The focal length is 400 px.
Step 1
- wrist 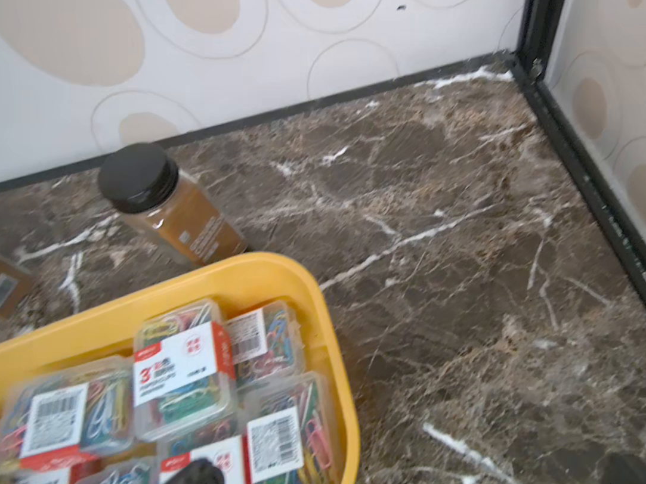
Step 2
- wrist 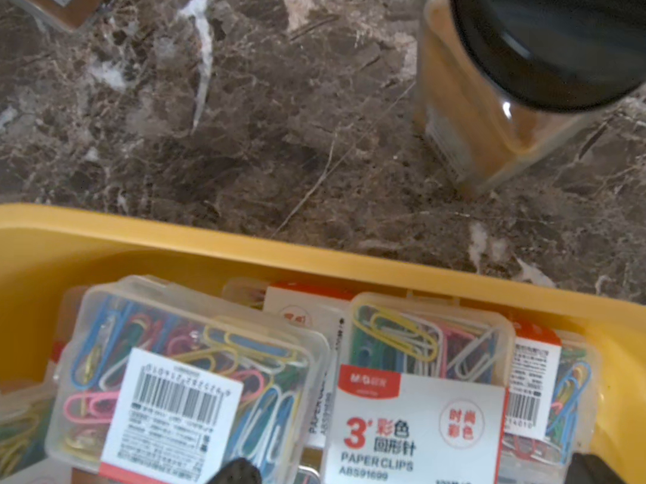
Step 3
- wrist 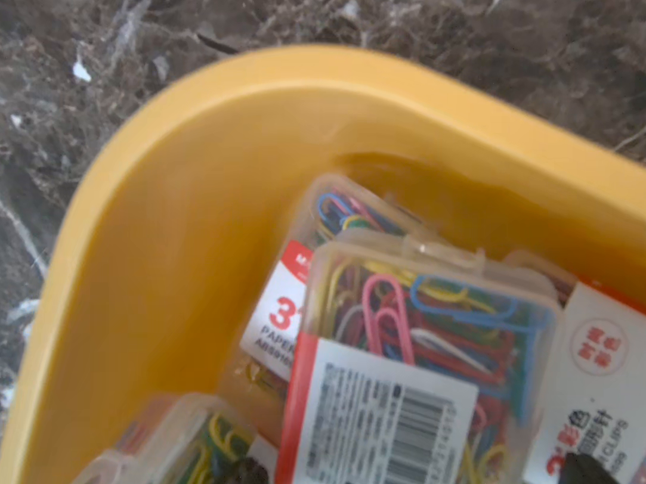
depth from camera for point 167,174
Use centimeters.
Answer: 7.8cm
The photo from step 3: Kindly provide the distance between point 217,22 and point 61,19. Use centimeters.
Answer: 5.7cm
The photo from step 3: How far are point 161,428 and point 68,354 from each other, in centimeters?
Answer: 2.6cm
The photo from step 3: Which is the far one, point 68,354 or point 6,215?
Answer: Point 6,215
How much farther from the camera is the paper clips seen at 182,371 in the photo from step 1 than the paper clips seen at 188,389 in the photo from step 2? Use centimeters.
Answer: 14.1cm
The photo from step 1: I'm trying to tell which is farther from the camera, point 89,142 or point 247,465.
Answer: Point 89,142
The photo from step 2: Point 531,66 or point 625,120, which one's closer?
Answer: Point 531,66
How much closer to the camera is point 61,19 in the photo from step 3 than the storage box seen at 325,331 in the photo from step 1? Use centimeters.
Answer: 7.9cm
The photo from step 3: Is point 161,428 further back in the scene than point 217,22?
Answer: No
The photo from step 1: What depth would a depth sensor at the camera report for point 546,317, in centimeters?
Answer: 26.4cm
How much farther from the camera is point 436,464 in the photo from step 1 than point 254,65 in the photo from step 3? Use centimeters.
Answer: 17.8cm
